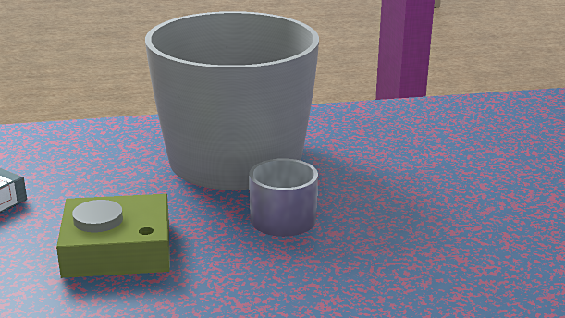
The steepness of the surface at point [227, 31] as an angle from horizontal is 85 degrees.
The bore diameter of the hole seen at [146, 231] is 0.9 centimeters.
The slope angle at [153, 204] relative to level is 0 degrees.
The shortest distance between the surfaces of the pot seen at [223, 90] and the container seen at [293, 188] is 2.1 centimeters.
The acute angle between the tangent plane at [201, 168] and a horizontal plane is 81 degrees.
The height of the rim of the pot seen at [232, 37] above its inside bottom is 9.1 centimeters.
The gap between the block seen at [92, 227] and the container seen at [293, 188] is 5.4 centimeters.
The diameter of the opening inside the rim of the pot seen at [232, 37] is 11.4 centimeters.
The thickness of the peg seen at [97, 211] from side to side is 3.0 centimeters.
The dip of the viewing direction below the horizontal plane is 26 degrees.
